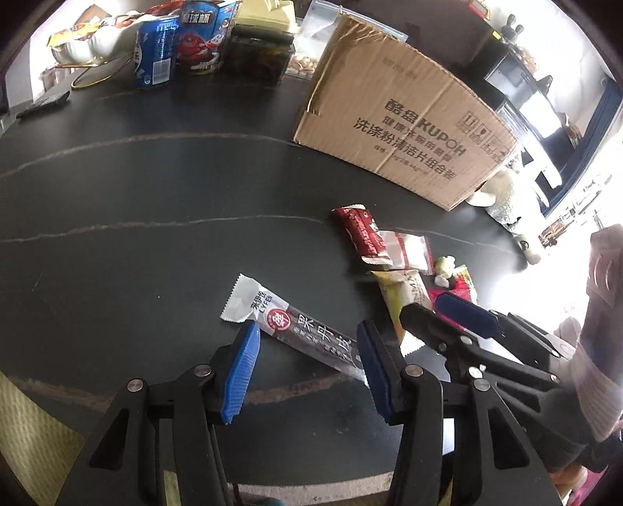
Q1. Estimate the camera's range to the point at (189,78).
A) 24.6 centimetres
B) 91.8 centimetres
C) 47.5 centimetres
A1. A

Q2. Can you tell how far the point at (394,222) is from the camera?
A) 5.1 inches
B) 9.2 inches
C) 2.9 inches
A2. B

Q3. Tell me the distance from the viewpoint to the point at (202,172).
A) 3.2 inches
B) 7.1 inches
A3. B

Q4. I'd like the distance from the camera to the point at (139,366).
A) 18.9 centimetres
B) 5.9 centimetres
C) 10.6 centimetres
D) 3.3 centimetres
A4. C

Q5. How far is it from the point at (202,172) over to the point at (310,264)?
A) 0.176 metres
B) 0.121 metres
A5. B

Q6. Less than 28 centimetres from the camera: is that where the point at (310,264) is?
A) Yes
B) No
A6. A

